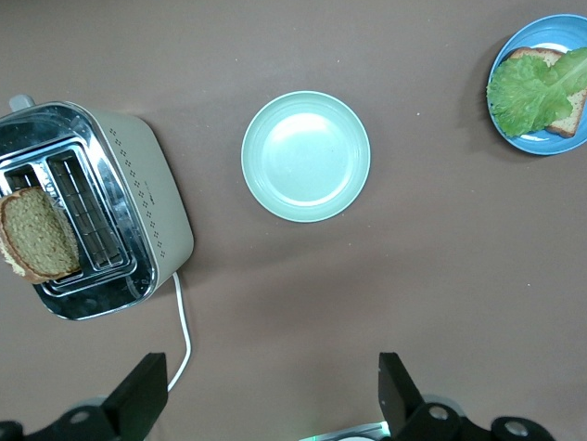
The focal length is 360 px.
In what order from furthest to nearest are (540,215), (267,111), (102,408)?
1. (540,215)
2. (267,111)
3. (102,408)

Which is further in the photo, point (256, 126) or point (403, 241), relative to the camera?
point (403, 241)

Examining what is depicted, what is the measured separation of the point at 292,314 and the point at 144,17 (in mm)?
529

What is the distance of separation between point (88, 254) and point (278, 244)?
28.4 cm

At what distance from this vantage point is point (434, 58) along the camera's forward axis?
0.550 m

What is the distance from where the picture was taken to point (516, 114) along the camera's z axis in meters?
0.523

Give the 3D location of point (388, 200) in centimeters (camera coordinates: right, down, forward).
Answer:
(15.6, -3.4, 59.1)

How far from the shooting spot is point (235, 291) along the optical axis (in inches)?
24.52

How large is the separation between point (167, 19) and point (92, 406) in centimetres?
57.9

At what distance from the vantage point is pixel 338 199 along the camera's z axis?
1.892ft

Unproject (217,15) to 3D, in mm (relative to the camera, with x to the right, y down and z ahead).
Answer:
(-114, -309, 541)

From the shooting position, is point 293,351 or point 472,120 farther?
point 293,351

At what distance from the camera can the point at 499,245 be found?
60.3 cm

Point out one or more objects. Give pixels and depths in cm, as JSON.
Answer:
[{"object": "lettuce", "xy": [529, 89], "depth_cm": 51.2}, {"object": "toaster slice", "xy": [33, 235], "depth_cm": 39.8}]

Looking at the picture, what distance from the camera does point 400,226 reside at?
0.599 meters

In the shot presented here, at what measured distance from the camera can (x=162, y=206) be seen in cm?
50.0

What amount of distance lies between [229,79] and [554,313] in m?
0.682

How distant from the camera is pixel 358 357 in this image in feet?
2.113
